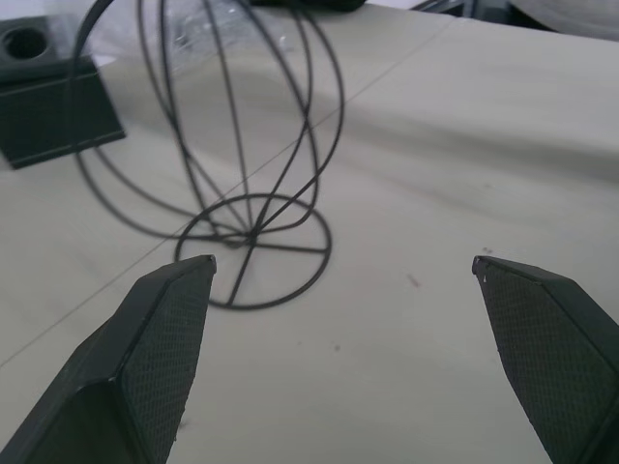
Seen from the camera, the spot at pixel (147, 374) lies at a depth of 6.3 cm.
Between the spot at pixel (456, 131) and the spot at pixel (483, 244), the nearer to the camera turns out to be the spot at pixel (483, 244).
The actual distance between the spot at pixel (280, 285) and the spot at pixel (147, 374) is close to 20.9 cm.
The camera is separated from the spot at pixel (280, 285) by 27.2 cm.
The spot at pixel (597, 400) sits 6.0 cm from the camera.
Of the spot at pixel (442, 22) and the spot at pixel (314, 240), the one sitting further away is the spot at pixel (442, 22).
The straight-line distance between the spot at pixel (314, 240) and the spot at pixel (456, 131) is 21.3 cm.
